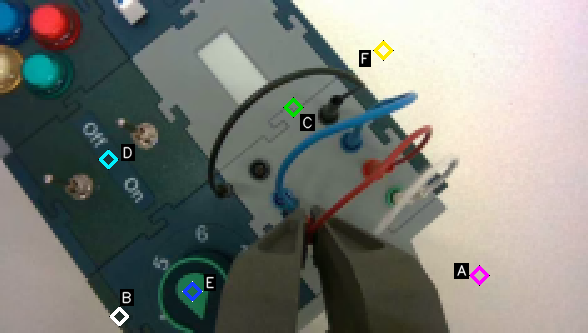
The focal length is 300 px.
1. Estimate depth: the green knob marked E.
16.4 centimeters
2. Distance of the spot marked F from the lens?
28.1 centimeters
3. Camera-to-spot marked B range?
18.5 centimeters
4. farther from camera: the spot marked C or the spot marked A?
the spot marked A
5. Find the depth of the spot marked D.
19.3 centimeters
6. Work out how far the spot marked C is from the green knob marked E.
12.6 centimeters
